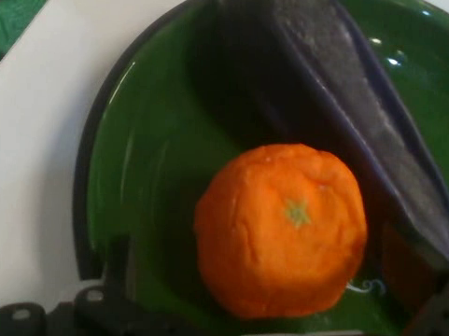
Which is nearer to the camera, would you say: the green plate seen at (167, 120) or the orange fruit seen at (279, 221)? Reply in plain English. -> the orange fruit
Let's figure out how wide the orange fruit seen at (279, 221) is. Answer in mm. Reply in plain English. -> It measures about 60 millimetres.
From where this photo was taken, how far away is the eggplant seen at (304, 63)? Answer in mm. Reply in plain English. -> Estimated at 217 millimetres.
